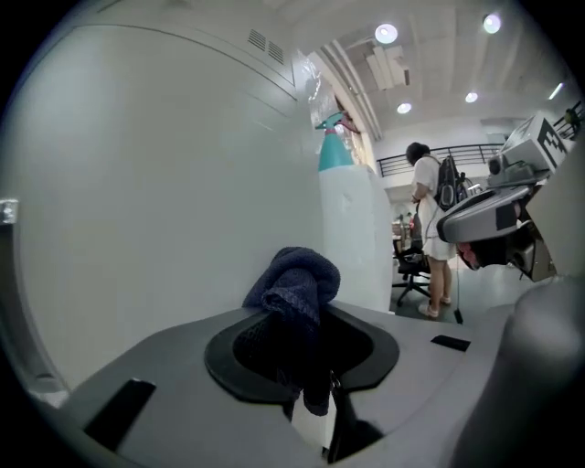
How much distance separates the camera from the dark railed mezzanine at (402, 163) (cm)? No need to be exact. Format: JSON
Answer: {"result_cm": 406}
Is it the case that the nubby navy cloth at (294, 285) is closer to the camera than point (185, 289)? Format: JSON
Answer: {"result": false}
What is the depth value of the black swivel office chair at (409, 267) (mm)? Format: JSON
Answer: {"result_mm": 1171}
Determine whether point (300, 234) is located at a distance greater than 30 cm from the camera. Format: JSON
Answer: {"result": false}
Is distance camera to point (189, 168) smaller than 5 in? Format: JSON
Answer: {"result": true}
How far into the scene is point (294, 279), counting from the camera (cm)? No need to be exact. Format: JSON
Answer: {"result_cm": 9}
